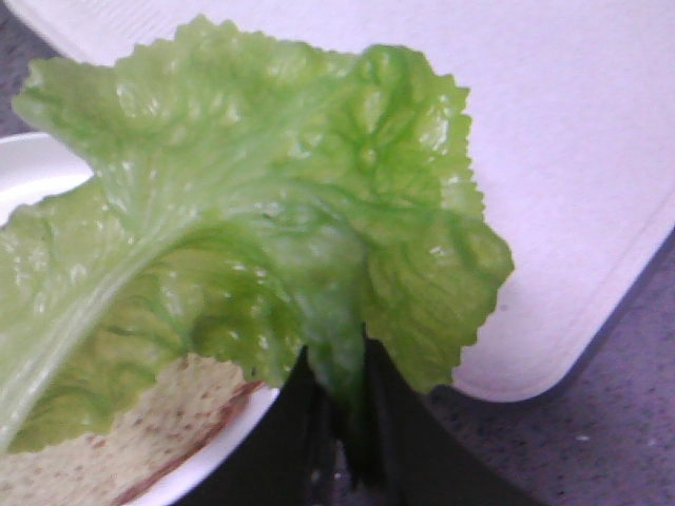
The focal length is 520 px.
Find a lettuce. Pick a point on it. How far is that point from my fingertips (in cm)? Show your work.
Where the fingertips would meet: pixel (347, 383), depth ≈ 11.7 cm
Lettuce: pixel (280, 199), depth ≈ 11.4 cm
Forward = object depth - fingertip depth = 11.4 - 11.7 = -0.3 cm
Right of the fingertips ≈ -1.5 cm
Down from the fingertips ≈ -4.1 cm
Distance = sqrt(forward^2 + right^2 + down^2) = sqrt((-0.3)^2 + (-1.5)^2 + (-4.1)^2) = 4.4 cm
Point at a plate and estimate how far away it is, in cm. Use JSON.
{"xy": [38, 168], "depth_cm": 21.1}
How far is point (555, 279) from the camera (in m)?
0.228
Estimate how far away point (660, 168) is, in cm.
24.2
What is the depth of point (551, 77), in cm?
24.6
